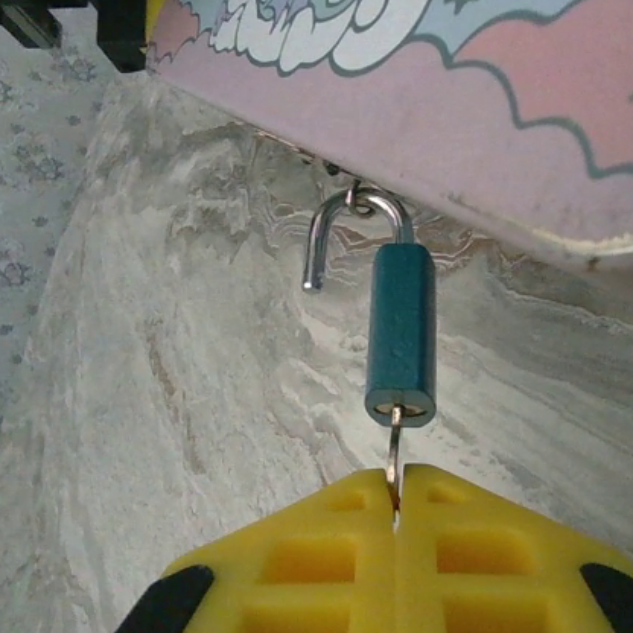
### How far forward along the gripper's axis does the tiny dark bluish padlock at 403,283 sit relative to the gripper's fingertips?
That'd be 1.8cm.

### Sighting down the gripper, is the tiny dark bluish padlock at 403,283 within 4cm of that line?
Yes.

